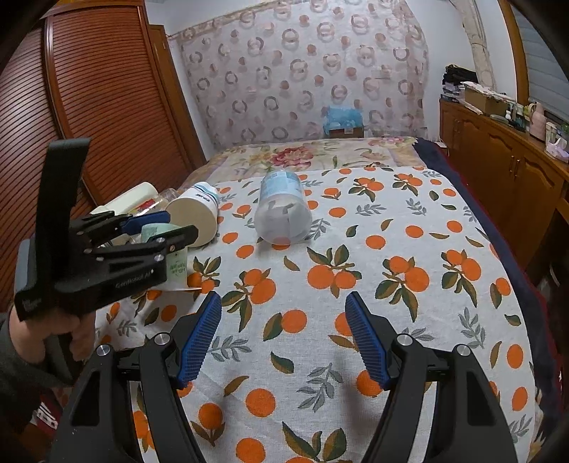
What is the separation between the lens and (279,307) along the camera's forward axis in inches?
7.09

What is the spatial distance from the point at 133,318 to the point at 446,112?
7.663ft

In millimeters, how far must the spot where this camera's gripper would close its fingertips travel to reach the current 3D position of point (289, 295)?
60

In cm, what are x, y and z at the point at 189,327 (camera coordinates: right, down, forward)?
(-4.0, 3.7, 8.2)

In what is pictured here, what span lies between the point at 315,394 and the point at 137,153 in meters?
1.249

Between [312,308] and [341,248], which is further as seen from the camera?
[341,248]

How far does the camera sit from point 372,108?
1.620 meters

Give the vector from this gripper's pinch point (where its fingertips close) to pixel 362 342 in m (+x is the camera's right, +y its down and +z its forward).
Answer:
(0.035, 0.010, -0.043)

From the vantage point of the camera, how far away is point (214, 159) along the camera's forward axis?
1339mm

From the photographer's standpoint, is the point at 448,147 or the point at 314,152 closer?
the point at 314,152

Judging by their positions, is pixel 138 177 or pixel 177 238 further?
pixel 138 177

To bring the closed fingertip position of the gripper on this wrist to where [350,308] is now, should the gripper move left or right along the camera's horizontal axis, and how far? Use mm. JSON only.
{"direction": "right", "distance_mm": 34}

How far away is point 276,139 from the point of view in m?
2.052

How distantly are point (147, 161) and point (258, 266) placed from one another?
1.145 m

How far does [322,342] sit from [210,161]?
1396 mm

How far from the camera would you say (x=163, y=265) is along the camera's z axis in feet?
0.438

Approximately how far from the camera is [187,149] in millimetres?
1300

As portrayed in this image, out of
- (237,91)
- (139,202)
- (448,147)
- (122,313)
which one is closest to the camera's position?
(122,313)

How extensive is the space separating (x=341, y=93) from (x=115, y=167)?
185.9 centimetres

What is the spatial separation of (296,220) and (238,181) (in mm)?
218

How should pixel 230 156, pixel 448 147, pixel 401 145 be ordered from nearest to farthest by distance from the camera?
1. pixel 401 145
2. pixel 230 156
3. pixel 448 147

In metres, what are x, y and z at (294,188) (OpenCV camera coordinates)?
(0.012, -0.054, 0.225)

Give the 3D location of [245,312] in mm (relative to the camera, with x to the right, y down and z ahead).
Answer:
(-33, 63, 183)

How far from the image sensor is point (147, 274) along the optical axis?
12.2 cm

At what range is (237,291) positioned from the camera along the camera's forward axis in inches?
8.01

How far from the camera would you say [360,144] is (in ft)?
3.856

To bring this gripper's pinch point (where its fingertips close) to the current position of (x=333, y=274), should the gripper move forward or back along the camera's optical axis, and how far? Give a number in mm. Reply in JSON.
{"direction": "forward", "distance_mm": 64}
